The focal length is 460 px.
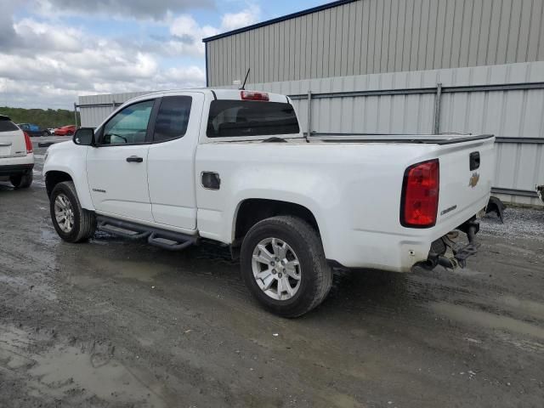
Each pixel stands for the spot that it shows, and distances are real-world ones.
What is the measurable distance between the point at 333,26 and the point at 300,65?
1696 mm

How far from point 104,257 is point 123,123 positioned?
1.62m

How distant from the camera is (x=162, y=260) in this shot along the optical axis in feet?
17.7

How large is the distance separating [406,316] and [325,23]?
12446mm

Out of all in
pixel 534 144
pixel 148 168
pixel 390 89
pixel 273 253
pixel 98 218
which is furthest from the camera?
pixel 390 89

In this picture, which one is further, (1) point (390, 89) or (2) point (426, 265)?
(1) point (390, 89)

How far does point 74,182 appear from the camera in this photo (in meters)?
5.70

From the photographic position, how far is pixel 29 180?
10914mm

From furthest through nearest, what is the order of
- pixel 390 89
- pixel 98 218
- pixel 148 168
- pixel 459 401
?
pixel 390 89 → pixel 98 218 → pixel 148 168 → pixel 459 401

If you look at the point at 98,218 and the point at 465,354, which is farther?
the point at 98,218

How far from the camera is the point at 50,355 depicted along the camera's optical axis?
3.20 metres

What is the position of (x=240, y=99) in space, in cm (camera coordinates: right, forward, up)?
(-32, 474, 108)

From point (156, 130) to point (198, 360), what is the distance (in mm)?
2489

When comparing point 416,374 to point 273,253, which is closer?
point 416,374

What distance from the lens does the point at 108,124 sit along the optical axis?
17.4 ft

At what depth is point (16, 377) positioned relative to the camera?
2.94 m

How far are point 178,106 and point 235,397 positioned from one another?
2880 millimetres

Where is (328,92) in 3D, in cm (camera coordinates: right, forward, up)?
(128, 1037, 253)

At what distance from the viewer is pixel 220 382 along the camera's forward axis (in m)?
2.90

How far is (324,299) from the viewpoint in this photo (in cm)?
390

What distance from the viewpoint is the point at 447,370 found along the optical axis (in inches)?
120

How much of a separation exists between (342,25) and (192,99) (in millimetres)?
10925

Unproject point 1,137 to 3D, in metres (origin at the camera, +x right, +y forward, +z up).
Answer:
(-5.98, 10.12, 1.47)
